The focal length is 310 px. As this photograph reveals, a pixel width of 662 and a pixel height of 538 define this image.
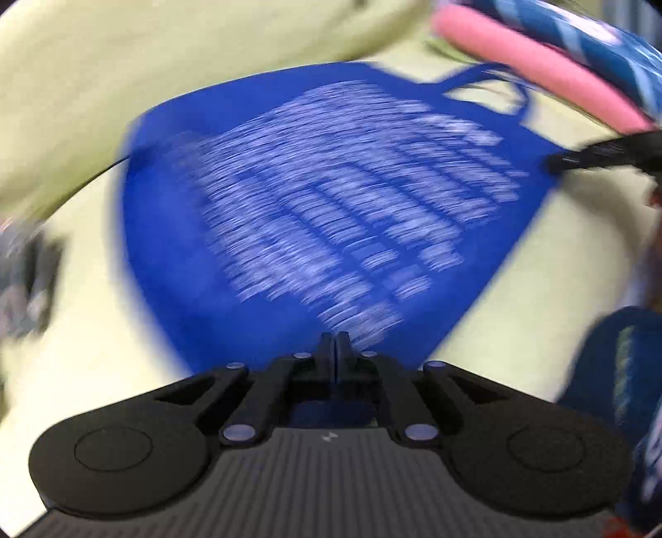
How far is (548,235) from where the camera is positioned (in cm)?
21.4

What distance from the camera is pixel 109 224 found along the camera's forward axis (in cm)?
32.9

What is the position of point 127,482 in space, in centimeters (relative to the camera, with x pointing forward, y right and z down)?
(3.9, -3.9, 3.9)

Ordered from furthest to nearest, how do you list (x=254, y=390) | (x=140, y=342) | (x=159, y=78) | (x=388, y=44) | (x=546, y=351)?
(x=388, y=44), (x=159, y=78), (x=140, y=342), (x=546, y=351), (x=254, y=390)

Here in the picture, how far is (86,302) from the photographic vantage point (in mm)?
256

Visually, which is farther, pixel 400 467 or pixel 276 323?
pixel 276 323

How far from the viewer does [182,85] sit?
0.405 meters

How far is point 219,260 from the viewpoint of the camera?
19.6 cm

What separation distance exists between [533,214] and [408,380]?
0.218 meters

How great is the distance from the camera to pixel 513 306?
0.187m

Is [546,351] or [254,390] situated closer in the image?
[254,390]

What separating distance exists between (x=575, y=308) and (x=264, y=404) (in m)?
0.224

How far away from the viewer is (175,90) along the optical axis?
0.405 m

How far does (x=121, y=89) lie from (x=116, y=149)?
0.371 ft

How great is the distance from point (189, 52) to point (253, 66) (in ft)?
0.398

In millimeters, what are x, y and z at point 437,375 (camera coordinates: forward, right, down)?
(90, 33, 31)

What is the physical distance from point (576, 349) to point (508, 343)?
2.20 inches

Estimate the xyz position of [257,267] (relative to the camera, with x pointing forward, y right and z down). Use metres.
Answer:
(0.192, -0.047, -0.006)

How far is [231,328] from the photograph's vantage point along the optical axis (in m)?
0.174

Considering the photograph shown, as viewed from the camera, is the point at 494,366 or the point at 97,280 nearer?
the point at 494,366

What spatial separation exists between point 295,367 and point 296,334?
0.207 ft

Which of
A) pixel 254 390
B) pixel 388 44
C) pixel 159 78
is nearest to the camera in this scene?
pixel 254 390

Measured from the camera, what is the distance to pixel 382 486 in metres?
0.046
